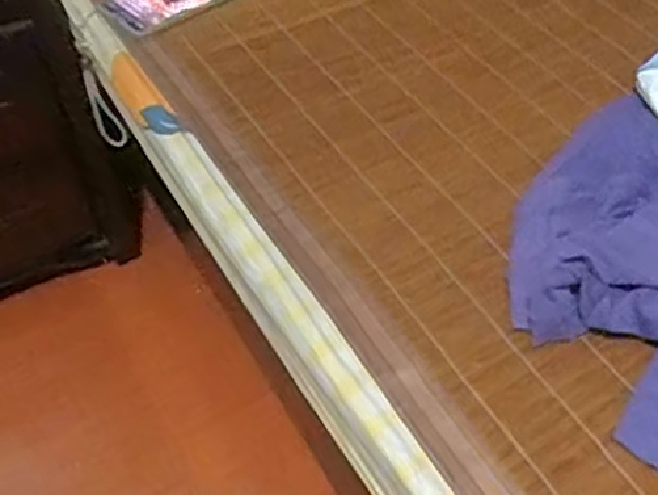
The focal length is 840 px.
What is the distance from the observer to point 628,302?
61.8cm

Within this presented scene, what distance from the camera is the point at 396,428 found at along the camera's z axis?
589mm

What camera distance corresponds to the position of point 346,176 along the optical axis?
76.5cm

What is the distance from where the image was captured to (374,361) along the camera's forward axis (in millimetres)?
625

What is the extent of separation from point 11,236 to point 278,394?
40.8 cm

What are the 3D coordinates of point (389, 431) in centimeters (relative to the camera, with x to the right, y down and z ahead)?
(4.4, 12.6, 59.4)

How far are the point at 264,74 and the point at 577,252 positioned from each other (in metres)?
0.406

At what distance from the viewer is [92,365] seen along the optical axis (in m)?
1.270

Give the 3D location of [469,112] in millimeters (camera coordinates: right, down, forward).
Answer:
(139, -134, 815)

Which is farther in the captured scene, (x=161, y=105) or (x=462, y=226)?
(x=161, y=105)

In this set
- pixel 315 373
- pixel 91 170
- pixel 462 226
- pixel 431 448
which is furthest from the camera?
pixel 91 170

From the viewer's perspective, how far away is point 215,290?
4.044ft

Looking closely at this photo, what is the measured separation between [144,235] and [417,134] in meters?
0.604

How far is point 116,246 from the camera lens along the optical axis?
4.234ft

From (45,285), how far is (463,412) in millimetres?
861

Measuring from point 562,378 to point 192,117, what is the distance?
0.428 m

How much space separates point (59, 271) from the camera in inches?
50.65

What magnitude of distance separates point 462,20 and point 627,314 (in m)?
0.442

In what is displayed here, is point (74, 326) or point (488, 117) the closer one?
point (488, 117)

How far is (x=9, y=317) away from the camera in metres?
1.304

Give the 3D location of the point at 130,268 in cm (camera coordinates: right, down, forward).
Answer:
(-28.0, 2.7, 129.4)

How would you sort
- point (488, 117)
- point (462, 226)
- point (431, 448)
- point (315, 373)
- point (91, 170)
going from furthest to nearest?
1. point (91, 170)
2. point (488, 117)
3. point (462, 226)
4. point (315, 373)
5. point (431, 448)
